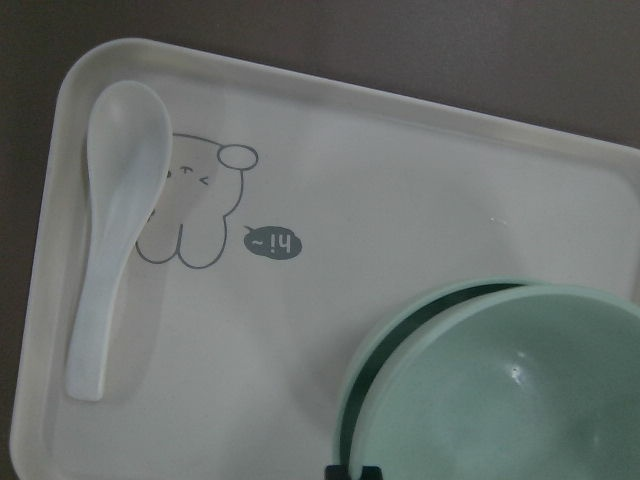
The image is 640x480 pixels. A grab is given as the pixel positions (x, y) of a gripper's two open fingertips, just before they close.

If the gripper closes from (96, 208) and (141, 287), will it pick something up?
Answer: No

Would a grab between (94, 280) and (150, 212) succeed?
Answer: No

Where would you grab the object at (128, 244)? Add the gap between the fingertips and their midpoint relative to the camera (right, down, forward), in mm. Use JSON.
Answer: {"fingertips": [[72, 242], [164, 254]], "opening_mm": 42, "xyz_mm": [-94, 3, 217]}

